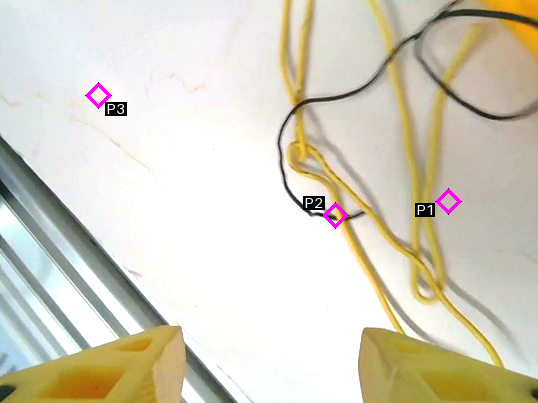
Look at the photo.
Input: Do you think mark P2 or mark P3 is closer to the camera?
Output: mark P2
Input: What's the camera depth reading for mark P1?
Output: approximately 16.4 centimeters
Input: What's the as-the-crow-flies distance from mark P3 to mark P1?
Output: approximately 18.9 centimeters
